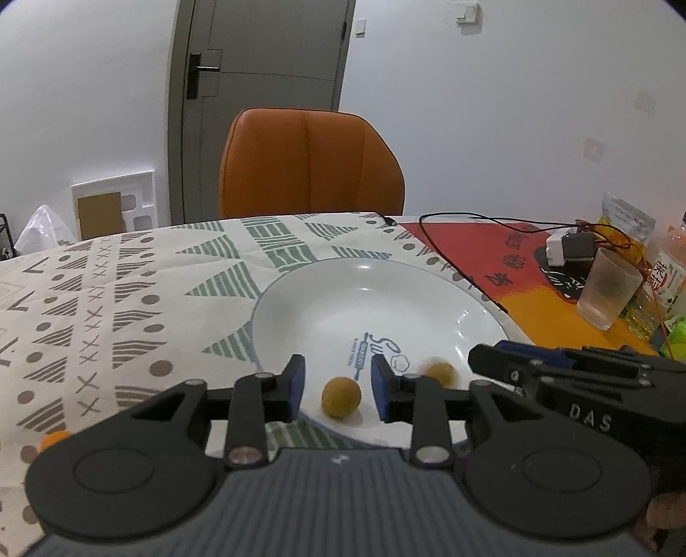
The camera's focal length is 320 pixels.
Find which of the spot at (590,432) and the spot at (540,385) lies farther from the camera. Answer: spot at (540,385)
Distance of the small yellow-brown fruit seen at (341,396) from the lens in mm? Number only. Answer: 192
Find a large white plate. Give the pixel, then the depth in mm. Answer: (325,300), 284 millimeters
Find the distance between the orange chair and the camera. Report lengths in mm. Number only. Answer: 730
